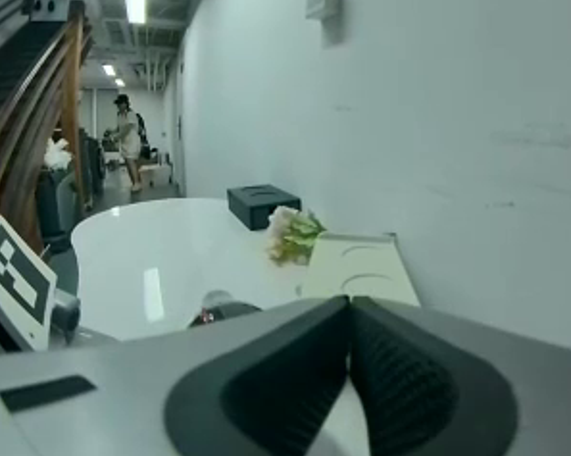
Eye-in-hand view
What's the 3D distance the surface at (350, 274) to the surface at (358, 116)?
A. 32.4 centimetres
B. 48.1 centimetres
A
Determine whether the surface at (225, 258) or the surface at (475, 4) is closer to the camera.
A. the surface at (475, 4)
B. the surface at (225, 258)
A
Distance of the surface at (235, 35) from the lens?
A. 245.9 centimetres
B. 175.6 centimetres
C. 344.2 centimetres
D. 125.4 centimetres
D
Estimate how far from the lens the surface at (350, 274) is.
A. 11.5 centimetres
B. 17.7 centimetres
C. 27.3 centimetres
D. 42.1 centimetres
D
